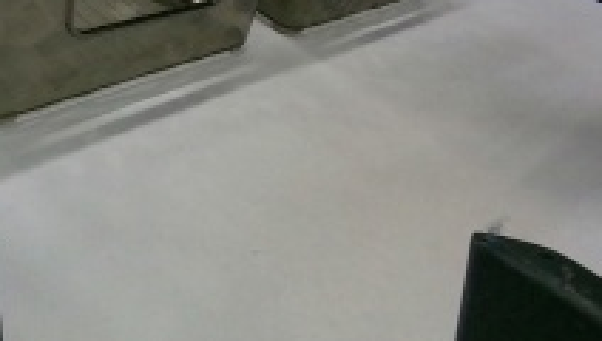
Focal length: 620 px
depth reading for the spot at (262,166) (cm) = 25.4
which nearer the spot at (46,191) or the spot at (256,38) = spot at (46,191)
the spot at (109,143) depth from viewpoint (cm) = 23.2
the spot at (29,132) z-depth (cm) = 22.2
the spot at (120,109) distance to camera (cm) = 25.0
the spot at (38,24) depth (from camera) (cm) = 20.4
